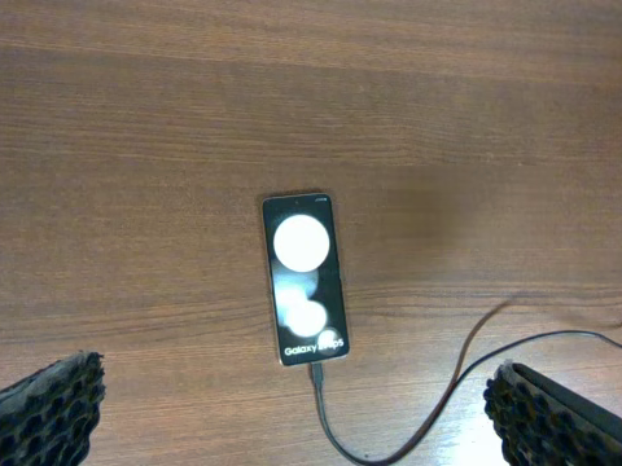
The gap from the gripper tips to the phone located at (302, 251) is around 12.8 inches.
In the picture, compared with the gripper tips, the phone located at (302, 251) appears higher.
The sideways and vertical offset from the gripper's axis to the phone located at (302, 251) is 0.1 inches left and 5.0 inches down.
